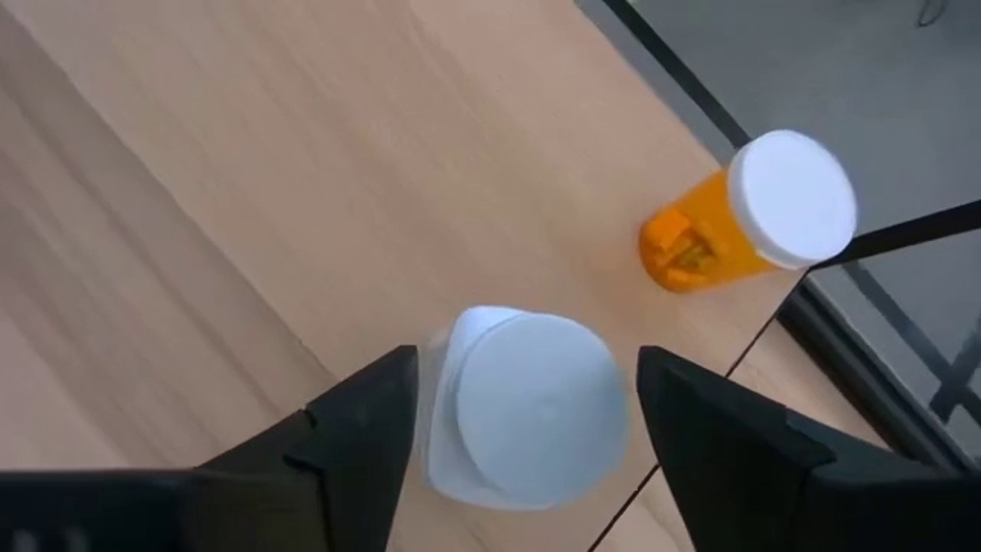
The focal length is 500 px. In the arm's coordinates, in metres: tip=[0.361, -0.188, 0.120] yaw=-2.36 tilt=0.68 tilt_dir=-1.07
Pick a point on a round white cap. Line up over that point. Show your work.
Round white cap: pixel (540, 391)
Going straight down, the gripper lands at: (535, 365)
Error right in the picture ≈ 0.001 m
Error up in the picture ≈ -0.005 m
Picture right, in the arm's axes = (cos(yaw), sin(yaw)) = (cos(-2.36), sin(-2.36)) = (-0.710, -0.704)
Picture up, in the arm's axes = (-sin(yaw), cos(yaw)) = (0.704, -0.710)
Move = error right · picture right + error up · picture up = 0.001 · (-0.710, -0.704) + (-0.005) · (0.704, -0.710) = (-0.004, 0.003) m
New position = tip + move = (0.361, -0.188) + (-0.004, 0.003) = (0.357, -0.185) m
Length of the move = √((-0.004)² + 0.003²) = 0.005 m
Lined up before moving (within 0.02 m)? 0.005 < 0.02, so yes
